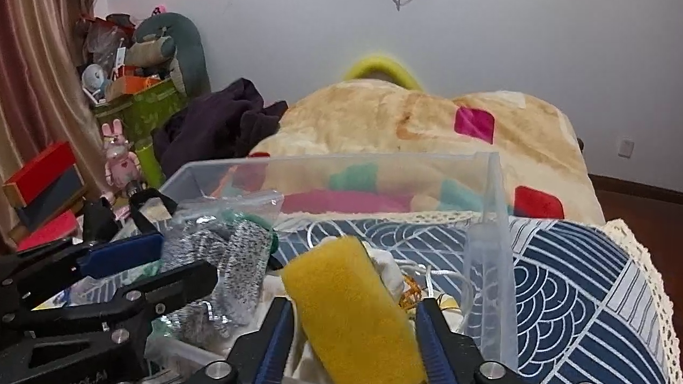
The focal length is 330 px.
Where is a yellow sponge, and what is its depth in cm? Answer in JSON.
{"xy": [357, 330], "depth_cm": 11.9}
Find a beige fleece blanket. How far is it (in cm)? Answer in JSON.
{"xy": [354, 115], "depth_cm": 67.9}
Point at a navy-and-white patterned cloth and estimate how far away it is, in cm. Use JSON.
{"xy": [586, 316], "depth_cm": 16.0}
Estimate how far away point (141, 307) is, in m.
0.11
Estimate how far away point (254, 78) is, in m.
1.52
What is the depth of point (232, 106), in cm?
67.0
